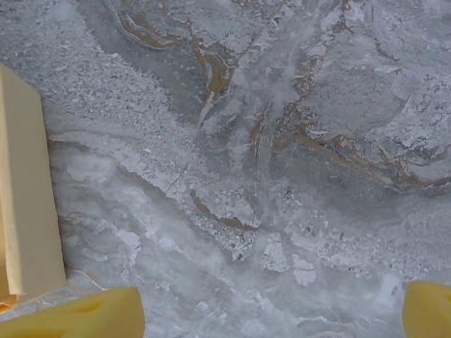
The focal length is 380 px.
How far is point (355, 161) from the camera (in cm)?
21.3
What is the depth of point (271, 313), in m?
0.193
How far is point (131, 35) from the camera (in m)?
0.214
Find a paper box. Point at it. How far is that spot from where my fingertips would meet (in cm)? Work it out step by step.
Where the fingertips would meet: pixel (273, 302), depth: about 9.3 cm
Paper box: pixel (11, 263), depth: about 14.6 cm
Forward = object depth - fingertip depth = 14.6 - 9.3 = 5.3 cm
Right of the fingertips: about -10.2 cm
Down from the fingertips: about 0.5 cm
Total distance = sqrt(forward^2 + right^2 + down^2) = sqrt(5.3^2 + (-10.2)^2 + 0.5^2) = 11.5 cm
